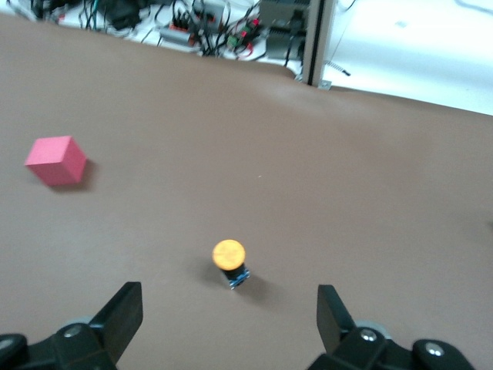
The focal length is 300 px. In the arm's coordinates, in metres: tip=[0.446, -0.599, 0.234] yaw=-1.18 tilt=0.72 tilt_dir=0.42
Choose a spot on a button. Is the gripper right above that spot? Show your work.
Button: pixel (229, 258)
Spot straight below the gripper: (247, 357)
Error right in the picture ≈ -0.016 m
Error up in the picture ≈ 0.091 m
Picture right, in the arm's axes = (cos(yaw), sin(yaw)) = (cos(-1.18), sin(-1.18)) = (0.381, -0.925)
Picture up, in the arm's axes = (-sin(yaw), cos(yaw)) = (0.925, 0.381)
Move = error right × picture right + error up × picture up = -0.016 × (0.381, -0.925) + 0.091 × (0.925, 0.381) = (0.078, 0.049) m
New position = tip + move = (0.446, -0.599) + (0.078, 0.049) = (0.524, -0.550) m
Distance to move = √(0.078² + 0.049²) = 0.092 m
Lined up (within 0.02 m)? 0.092 ≥ 0.02, so no
